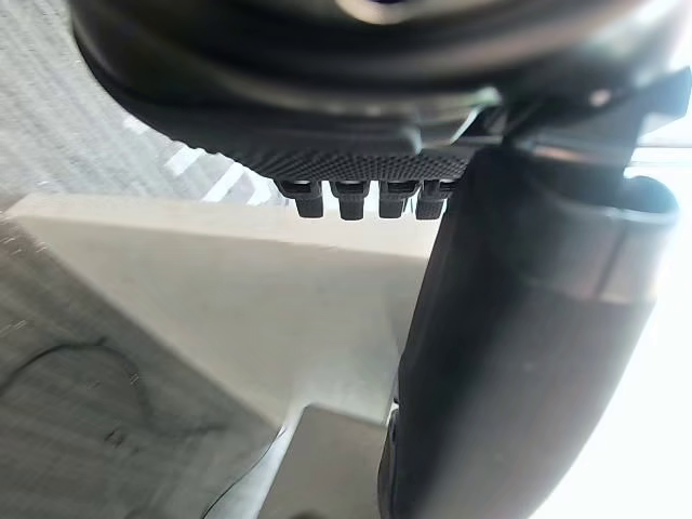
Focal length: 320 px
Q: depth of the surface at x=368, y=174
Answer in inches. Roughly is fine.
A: 3 in
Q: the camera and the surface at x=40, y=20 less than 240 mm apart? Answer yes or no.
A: no
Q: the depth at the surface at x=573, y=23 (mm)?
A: 36 mm
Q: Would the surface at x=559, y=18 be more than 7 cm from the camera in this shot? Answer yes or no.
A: no
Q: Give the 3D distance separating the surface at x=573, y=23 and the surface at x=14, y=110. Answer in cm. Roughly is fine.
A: 89 cm
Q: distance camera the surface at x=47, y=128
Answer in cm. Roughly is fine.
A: 62 cm
